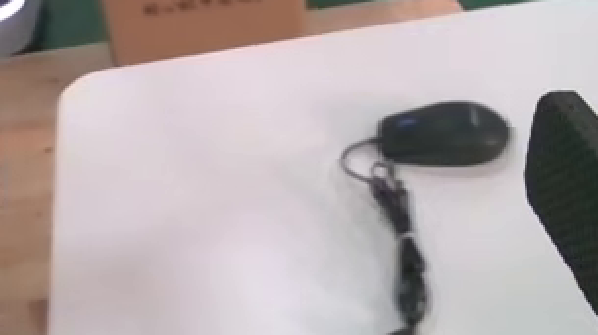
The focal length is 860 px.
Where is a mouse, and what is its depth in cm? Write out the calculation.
Position in the image: (453, 132)
Edges: (379, 133), (510, 133)
Apparent span = 510 - 379 = 131 px
Actual span ≈ 10.1 cm
Depth = focal length * actual span / apparent span = 860 * 10.1 / 131 = 66.3 cm
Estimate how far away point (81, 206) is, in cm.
64.5
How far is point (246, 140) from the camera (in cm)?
70.8
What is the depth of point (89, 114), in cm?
74.4
